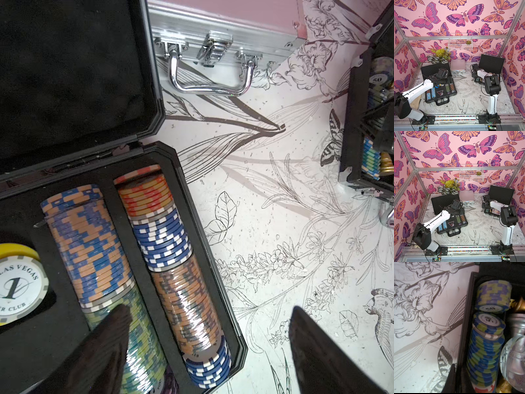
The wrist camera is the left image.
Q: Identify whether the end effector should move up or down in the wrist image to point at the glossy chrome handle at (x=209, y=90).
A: Up.
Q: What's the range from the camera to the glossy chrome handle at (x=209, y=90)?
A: 26.0cm.
